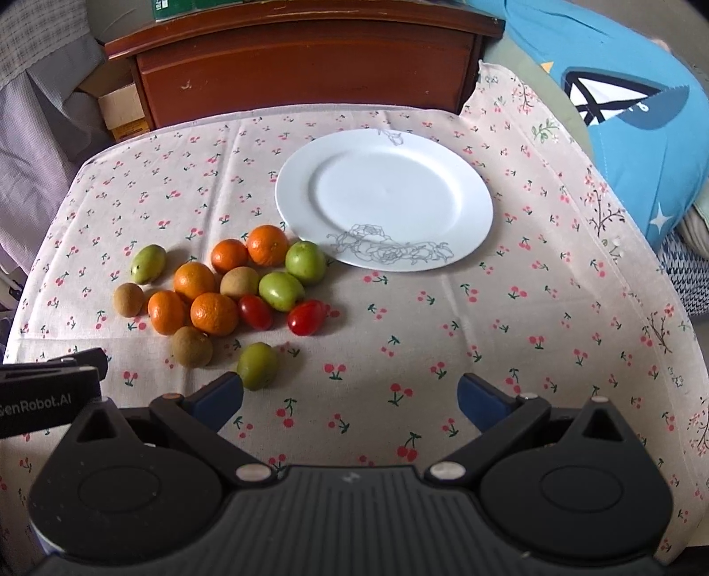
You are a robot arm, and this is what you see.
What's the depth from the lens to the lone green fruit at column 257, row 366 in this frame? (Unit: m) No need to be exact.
0.19 m.
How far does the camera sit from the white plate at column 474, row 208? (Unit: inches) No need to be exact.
11 in.
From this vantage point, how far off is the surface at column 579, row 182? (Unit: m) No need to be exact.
0.24 m.
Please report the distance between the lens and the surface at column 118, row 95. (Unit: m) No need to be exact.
0.37 m.
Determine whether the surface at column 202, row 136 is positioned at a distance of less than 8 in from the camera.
No.
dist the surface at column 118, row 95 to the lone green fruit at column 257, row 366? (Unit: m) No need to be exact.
0.55 m.
